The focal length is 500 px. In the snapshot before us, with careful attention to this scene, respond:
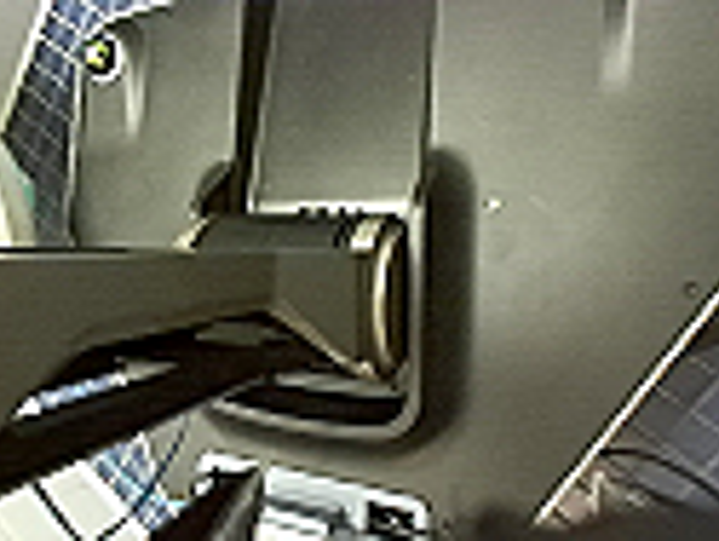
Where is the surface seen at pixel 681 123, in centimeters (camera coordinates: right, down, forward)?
(22.2, -10.1, 35.6)

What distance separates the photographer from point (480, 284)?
39.8cm

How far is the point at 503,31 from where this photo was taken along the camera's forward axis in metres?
0.40

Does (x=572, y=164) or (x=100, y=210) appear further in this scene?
(x=100, y=210)

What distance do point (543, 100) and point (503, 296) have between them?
15.2 cm

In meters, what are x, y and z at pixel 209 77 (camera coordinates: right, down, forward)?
(-0.152, -0.195, 0.503)

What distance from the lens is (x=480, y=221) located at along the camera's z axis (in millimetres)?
399

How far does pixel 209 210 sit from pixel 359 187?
14.1cm

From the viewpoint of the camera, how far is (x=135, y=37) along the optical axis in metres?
0.54

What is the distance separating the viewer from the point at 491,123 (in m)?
0.40

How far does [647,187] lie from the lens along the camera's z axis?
36.2 cm

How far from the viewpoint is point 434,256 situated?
411 mm

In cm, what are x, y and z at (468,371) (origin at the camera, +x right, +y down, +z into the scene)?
(8.6, 8.0, 40.0)

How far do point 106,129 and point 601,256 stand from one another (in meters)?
0.51

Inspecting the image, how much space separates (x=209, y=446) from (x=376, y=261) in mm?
287

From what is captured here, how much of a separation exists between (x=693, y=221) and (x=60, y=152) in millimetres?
1028

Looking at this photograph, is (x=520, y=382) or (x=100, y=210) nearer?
(x=520, y=382)

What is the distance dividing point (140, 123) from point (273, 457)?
0.37 metres

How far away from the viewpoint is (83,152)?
0.56 meters

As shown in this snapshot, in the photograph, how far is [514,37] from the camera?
15.76 inches
